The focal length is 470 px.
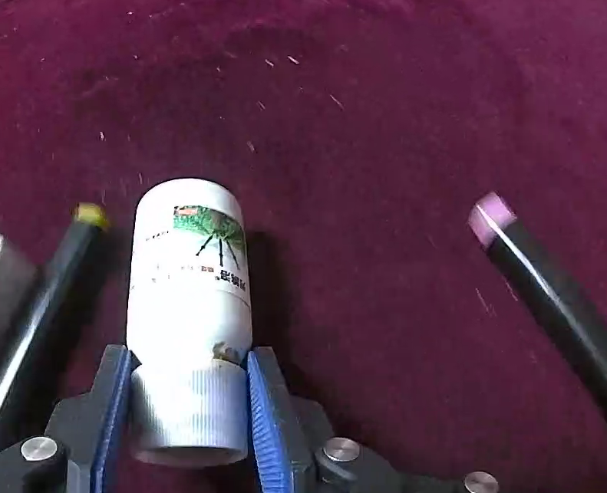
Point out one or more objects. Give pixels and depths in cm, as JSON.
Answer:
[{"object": "white bottle", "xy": [189, 277], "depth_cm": 11.6}, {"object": "maroon tablecloth", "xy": [345, 71], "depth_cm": 19.6}, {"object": "black marker", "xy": [37, 330], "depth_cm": 13.3}]

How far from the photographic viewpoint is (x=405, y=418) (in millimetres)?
125

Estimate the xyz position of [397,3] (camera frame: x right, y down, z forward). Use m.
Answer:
(0.055, -0.123, 0.220)

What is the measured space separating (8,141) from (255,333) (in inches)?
6.63

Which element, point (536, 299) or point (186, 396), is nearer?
point (186, 396)

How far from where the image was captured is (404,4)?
0.219 meters

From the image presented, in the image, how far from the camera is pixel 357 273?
149 millimetres

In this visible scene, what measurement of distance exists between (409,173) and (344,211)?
2.9 cm

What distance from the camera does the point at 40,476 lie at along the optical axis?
65 millimetres

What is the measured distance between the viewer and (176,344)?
105 mm

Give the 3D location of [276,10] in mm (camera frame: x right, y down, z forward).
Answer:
(-9, -123, 227)

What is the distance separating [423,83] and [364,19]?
0.053m

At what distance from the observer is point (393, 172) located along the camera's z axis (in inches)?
6.57

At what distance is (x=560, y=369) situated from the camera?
12.6 cm

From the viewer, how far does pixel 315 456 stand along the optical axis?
82 millimetres

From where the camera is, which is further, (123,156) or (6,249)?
(123,156)

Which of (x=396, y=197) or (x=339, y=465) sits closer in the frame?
(x=339, y=465)

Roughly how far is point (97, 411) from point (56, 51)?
0.792 ft
